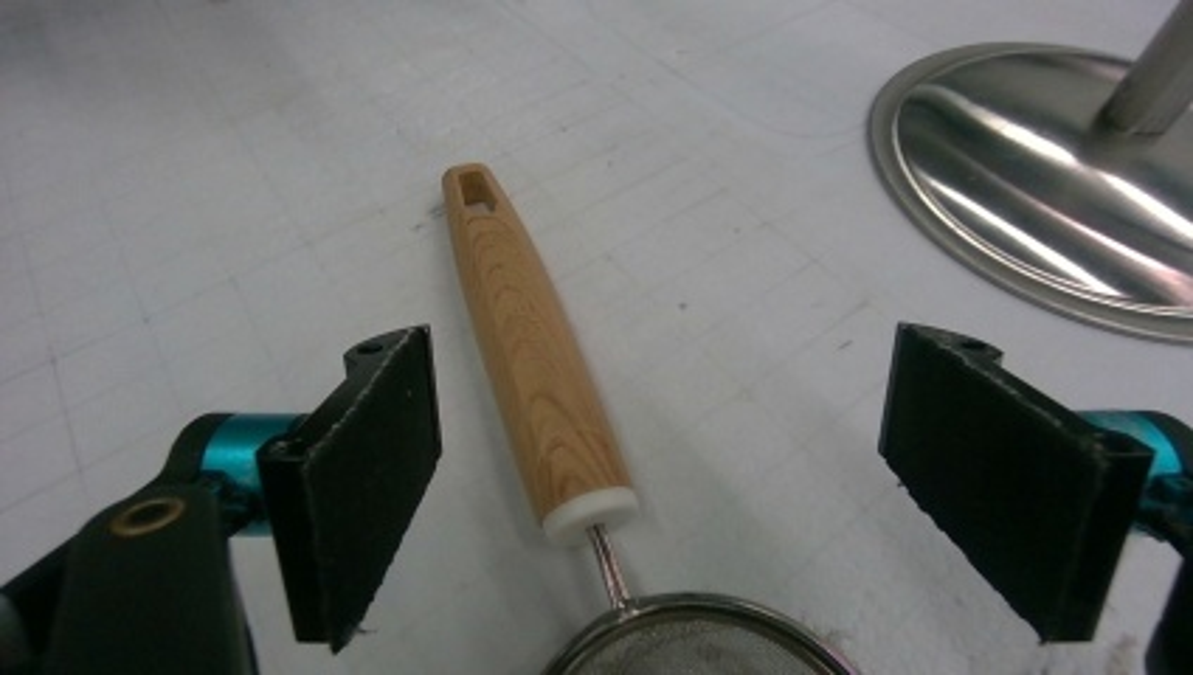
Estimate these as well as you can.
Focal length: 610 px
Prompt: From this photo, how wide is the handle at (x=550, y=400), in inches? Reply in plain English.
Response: Something like 0.8 inches.

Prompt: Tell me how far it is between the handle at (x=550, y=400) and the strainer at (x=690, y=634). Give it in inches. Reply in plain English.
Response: 2.1 inches

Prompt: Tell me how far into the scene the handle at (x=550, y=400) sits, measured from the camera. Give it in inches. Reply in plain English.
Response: Roughly 5.2 inches from the viewpoint.

